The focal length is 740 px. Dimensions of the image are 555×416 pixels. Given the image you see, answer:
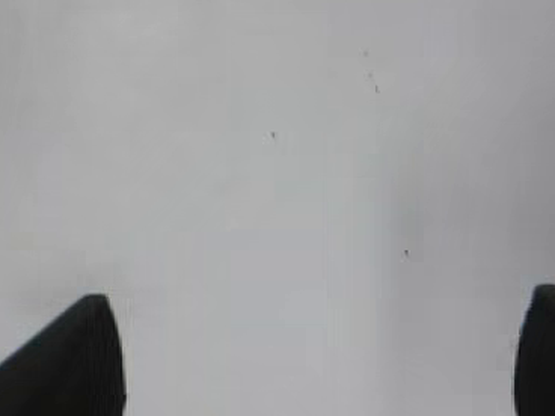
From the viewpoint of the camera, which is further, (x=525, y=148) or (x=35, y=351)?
(x=525, y=148)

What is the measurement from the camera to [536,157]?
1.060ft

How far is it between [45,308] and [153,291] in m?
0.050

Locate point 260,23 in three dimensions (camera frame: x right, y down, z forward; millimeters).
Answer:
(-7, -81, 324)

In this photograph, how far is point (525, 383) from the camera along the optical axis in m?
0.115

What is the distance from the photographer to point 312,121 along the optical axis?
32.9 centimetres

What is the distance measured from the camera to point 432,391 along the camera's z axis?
0.344m

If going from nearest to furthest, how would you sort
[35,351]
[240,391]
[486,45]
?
[35,351] → [486,45] → [240,391]

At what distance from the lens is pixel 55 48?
1.093 feet

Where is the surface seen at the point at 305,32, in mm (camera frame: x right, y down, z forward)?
(12, -77, 323)

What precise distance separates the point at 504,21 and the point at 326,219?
0.117 meters

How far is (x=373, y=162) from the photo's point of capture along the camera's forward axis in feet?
1.081

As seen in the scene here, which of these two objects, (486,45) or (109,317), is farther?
(486,45)

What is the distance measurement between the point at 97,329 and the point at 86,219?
0.796ft

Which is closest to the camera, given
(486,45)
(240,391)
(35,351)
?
(35,351)

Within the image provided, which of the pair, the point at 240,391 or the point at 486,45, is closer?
the point at 486,45

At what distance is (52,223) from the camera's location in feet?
1.136

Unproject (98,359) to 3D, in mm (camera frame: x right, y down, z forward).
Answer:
(-26, 22, 111)

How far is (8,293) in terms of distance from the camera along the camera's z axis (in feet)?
1.159

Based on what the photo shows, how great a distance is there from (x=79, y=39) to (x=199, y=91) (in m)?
0.056

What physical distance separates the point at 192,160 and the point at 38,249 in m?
0.082

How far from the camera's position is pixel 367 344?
13.52 inches

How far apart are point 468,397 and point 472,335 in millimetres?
30
